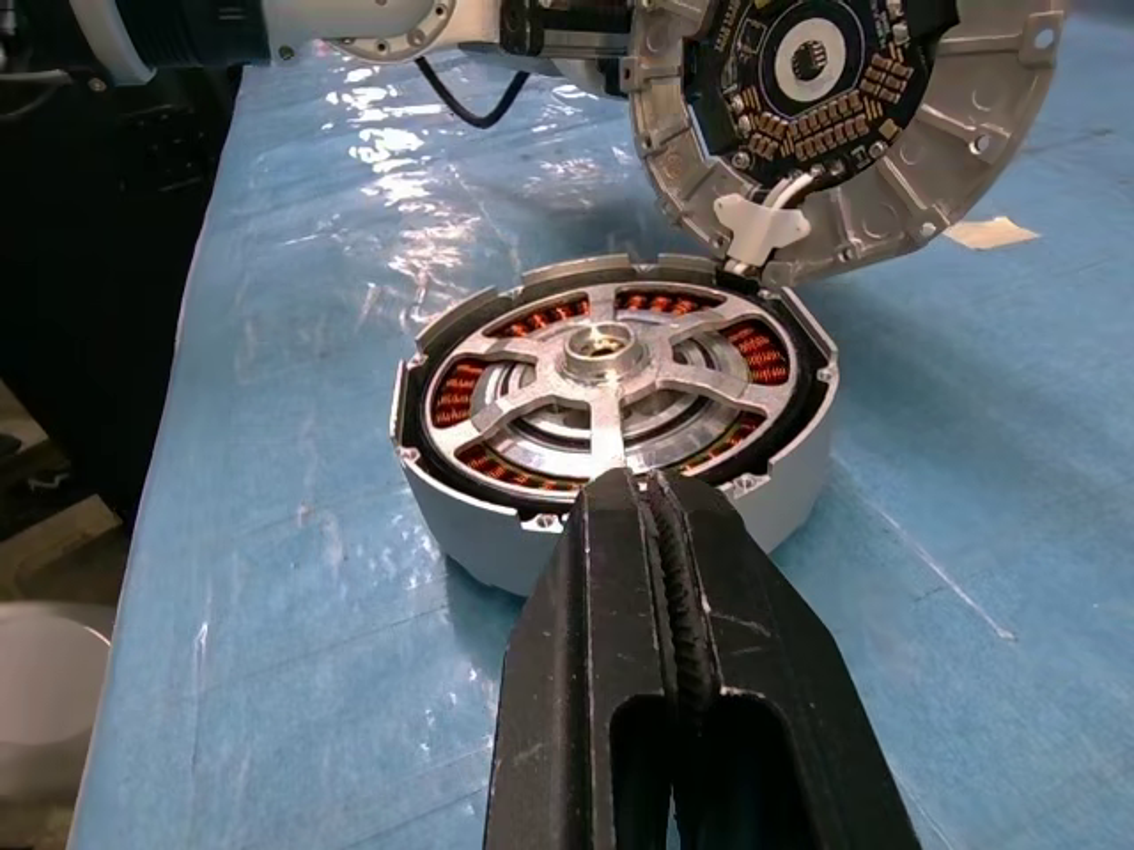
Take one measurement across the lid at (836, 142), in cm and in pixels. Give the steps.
Real span ≈ 9.0 cm
Edge pixels: (636, 142), (1021, 142)
Span in pixels = 1021 - 636 = 385 px
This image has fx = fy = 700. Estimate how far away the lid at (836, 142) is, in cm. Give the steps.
Distance = focal length · real span / span in pixels = 700 · 9.0 / 385 = 16.4 cm
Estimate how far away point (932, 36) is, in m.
0.143
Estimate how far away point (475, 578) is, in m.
0.151
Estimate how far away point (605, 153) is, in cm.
36.8
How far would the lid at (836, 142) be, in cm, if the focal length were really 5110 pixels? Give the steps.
Distance = focal length · real span / span in pixels = 5110 · 9.0 / 385 = 119.5 cm
